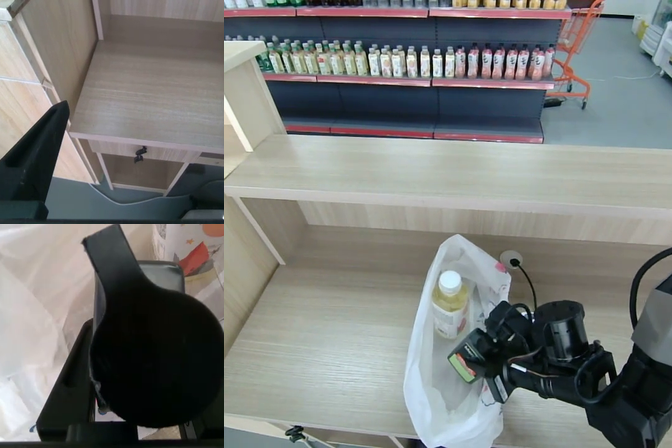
Need depth of the shallow drawer at <140, 152> from the camera.
I'd estimate 0.474 m.

From where this photo was taken, how far away is the point at <141, 127>?
Somewhere near 0.448 m.

How far is the point at <149, 196> from me, looking through this camera?
It's 0.990 m away.

What is the depth value of the point at <122, 53>?
Depth: 0.585 m.

